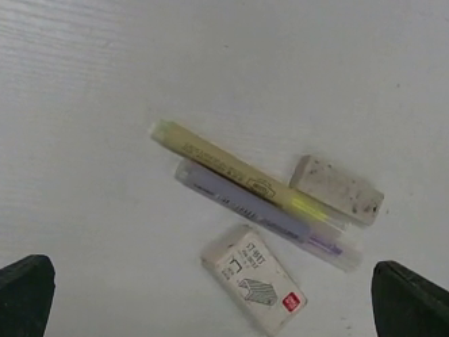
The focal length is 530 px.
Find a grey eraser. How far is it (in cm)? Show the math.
Pixel: (337, 188)
Edges: (327, 205), (347, 171)
Apparent span = sqrt((347 - 327)^2 + (205 - 171)^2) = 39 px
Real span ≈ 2.2 cm
Depth = focal length * real span / apparent span = 530 * 2.2 / 39 = 29.9 cm
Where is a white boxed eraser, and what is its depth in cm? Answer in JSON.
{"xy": [256, 279], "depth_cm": 27.4}
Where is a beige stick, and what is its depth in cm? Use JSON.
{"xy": [227, 167], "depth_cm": 26.9}
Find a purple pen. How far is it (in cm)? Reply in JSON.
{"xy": [268, 214], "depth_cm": 28.0}
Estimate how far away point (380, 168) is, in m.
0.312
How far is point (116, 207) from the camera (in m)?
0.260
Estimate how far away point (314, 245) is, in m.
0.295
